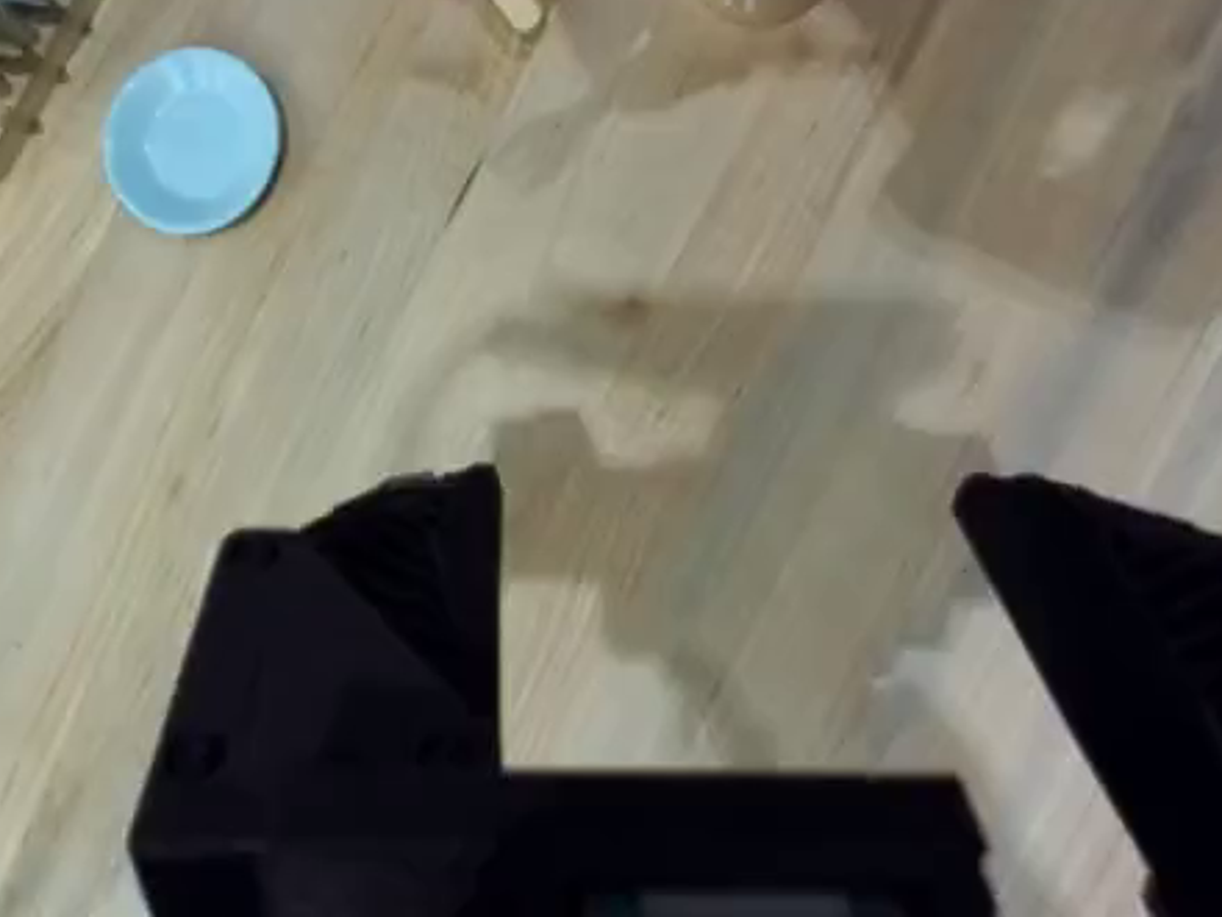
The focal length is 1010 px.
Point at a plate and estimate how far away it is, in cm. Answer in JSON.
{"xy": [193, 129], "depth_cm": 43.1}
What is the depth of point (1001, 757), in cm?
37.7
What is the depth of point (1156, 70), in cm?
37.4
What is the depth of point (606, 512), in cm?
40.3
